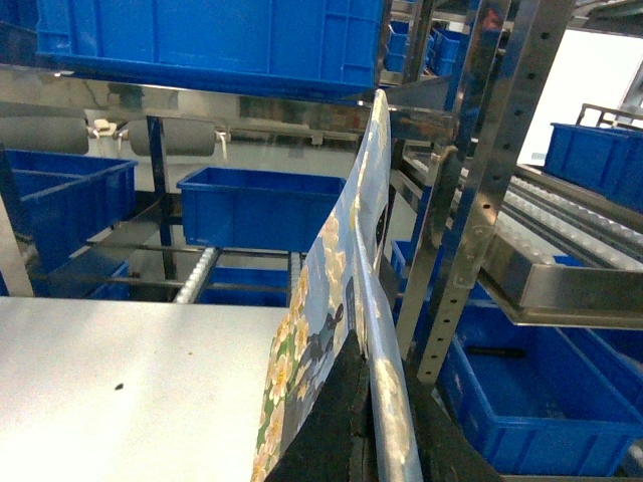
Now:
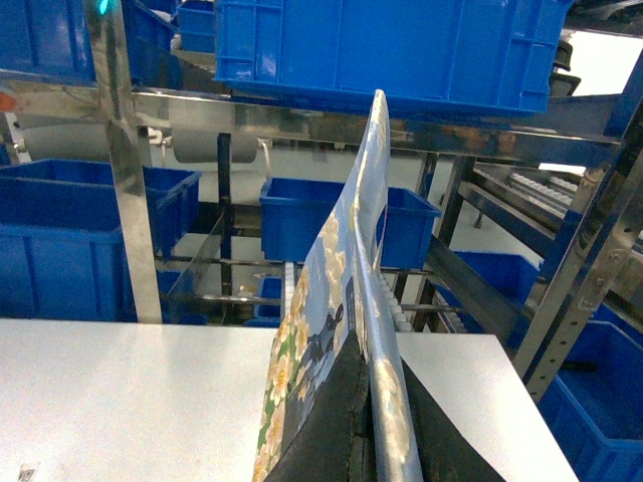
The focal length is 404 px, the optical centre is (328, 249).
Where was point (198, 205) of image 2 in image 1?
[134, 194]
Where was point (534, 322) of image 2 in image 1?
[410, 299]
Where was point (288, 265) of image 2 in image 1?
[208, 250]
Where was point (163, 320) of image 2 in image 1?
[35, 294]
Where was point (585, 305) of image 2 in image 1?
[460, 283]
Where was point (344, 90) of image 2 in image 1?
[163, 64]
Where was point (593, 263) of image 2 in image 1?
[460, 239]
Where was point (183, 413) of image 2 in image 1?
[23, 376]
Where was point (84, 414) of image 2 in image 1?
out of view
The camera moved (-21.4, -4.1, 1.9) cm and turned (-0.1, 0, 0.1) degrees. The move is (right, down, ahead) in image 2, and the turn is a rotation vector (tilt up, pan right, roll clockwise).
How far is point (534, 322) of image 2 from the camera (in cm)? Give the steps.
Match in image 1: (410, 299)
Lens distortion: small
Corrected for the turn = (410, 299) rotated by (0.1, 0, -0.1) degrees = (410, 298)
Disparity in x = 410 - 534 = -124 px
Pixels from centre = 410 - 328 = 82 px
Depth = (focal length * move right - pixels from centre * move ahead) / disparity = (404 * (-21.4) - 82 * 1.9) / (-124) = (-8645.6 - 155.8) / (-124) = -8801.4 / (-124) = 71.0 cm
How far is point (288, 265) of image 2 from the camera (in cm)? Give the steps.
Match in image 1: (208, 250)
Lens distortion: small
Corrected for the turn = (208, 250) rotated by (0.1, 0, -0.1) degrees = (208, 250)
Disparity in x = 208 - 288 = -80 px
Pixels from centre = 208 - 328 = -120 px
Depth = (focal length * move right - pixels from centre * move ahead) / disparity = (404 * (-21.4) - (-120) * 1.9) / (-80) = (-8645.6 - (-228)) / (-80) = -8417.6 / (-80) = 105.2 cm
